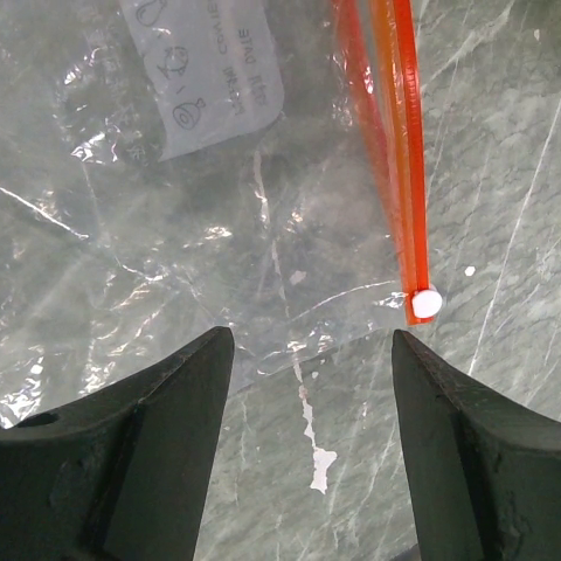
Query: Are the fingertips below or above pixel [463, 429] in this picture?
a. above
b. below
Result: a
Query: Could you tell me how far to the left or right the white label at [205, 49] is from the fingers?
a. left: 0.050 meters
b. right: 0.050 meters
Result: a
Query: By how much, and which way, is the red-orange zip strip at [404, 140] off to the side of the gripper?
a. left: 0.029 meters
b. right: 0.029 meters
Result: b
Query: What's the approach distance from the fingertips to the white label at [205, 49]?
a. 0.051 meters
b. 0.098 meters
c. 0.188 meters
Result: b
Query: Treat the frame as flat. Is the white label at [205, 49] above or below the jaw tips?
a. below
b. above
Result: b
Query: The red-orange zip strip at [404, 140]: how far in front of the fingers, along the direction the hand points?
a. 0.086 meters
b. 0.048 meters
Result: a
